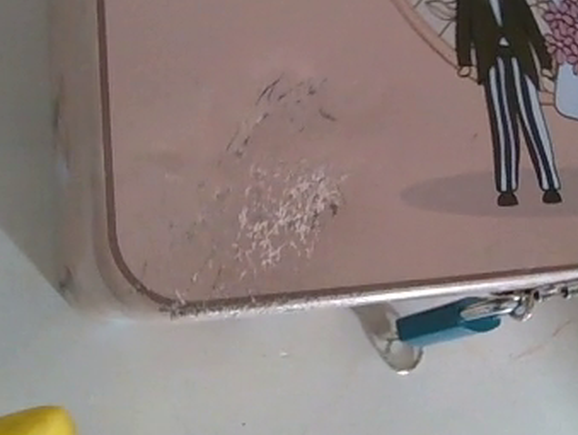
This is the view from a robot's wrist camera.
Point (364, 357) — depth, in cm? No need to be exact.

about 24 centimeters

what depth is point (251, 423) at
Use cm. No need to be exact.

about 22 centimeters

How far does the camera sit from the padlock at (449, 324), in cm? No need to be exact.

about 21 centimeters

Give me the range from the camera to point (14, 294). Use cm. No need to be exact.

about 19 centimeters

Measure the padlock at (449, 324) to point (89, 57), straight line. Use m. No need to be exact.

about 0.14 meters

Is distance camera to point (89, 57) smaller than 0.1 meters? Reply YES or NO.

NO

